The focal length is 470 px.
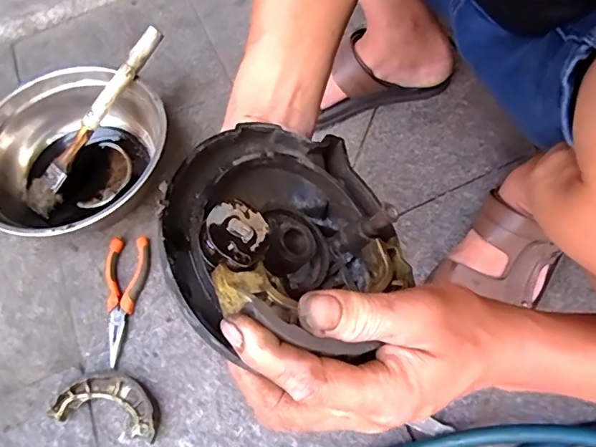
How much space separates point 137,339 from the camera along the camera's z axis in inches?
21.30

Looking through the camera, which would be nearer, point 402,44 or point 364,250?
point 364,250

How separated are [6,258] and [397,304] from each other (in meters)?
0.564

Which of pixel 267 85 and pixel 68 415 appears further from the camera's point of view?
pixel 68 415

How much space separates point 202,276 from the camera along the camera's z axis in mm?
237

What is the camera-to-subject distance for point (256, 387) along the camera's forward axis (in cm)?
23.1

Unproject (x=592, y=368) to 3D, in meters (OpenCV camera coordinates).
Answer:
(0.152, 0.075, 0.242)

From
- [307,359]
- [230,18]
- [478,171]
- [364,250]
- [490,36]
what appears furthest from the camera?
[230,18]

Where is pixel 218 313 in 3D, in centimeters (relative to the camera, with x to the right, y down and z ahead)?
(-3.9, 4.4, 23.1)

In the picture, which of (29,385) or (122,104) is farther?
(122,104)

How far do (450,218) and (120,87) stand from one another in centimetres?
44.9

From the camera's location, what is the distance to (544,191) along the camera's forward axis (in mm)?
216

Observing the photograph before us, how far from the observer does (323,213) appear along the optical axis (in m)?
0.314

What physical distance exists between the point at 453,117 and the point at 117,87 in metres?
0.440

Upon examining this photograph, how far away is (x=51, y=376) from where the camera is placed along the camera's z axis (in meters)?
0.532

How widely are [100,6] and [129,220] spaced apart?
1.388 feet

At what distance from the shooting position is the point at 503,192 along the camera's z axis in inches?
18.65

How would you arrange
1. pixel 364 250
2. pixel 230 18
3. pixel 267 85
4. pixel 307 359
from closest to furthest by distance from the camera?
pixel 307 359
pixel 364 250
pixel 267 85
pixel 230 18

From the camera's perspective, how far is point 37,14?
772 mm

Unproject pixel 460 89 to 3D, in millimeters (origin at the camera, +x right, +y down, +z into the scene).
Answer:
(220, -181, 634)

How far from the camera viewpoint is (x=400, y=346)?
0.726 feet

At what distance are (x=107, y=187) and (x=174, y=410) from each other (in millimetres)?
308

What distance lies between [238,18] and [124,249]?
1.391ft
